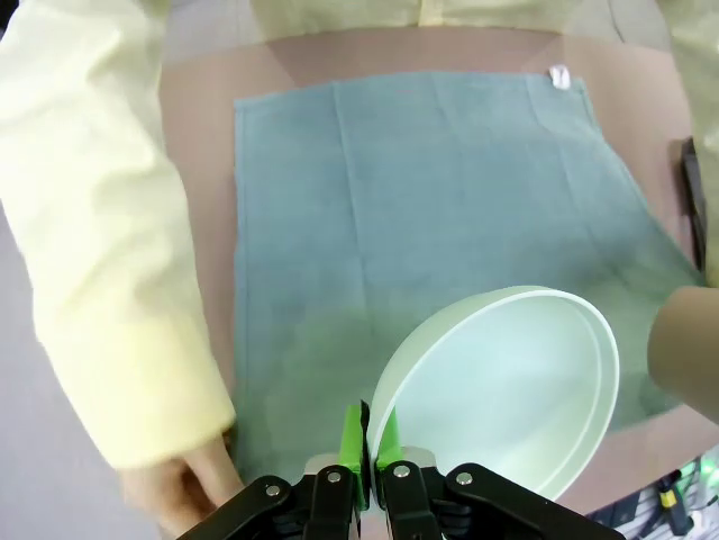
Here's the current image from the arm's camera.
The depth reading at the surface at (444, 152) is 0.392 metres.
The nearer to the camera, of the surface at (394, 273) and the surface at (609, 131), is the surface at (394, 273).
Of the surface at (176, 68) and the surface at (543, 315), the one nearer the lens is the surface at (543, 315).
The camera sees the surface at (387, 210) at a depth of 0.384 metres.
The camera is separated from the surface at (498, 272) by 0.394 metres.
